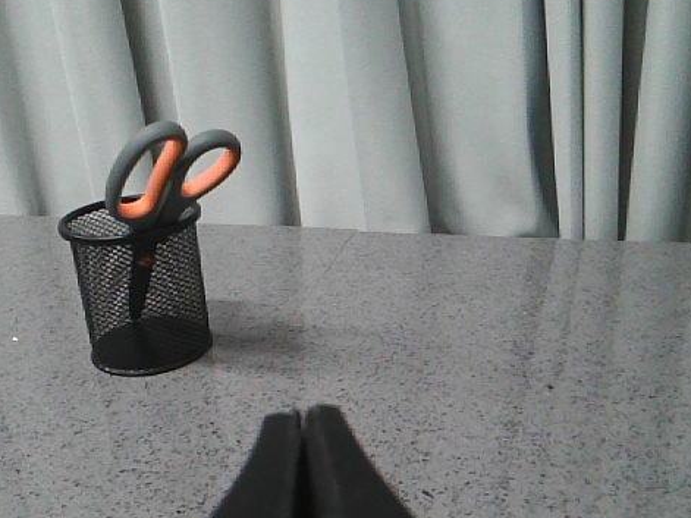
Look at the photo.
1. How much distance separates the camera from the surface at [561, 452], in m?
The estimated depth of the surface at [561, 452] from the camera is 0.369 m.
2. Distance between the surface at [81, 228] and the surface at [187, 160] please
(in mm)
The real-world distance between the surface at [81, 228] and the surface at [187, 160] is approximately 119 mm.
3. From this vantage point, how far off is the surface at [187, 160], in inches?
The surface at [187, 160] is at a depth of 15.5 in.
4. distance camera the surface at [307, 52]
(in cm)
The estimated depth of the surface at [307, 52] from the camera is 64.5 cm.
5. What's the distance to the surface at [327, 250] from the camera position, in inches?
In camera coordinates, the surface at [327, 250] has a depth of 25.5 in.
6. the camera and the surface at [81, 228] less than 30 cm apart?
No.
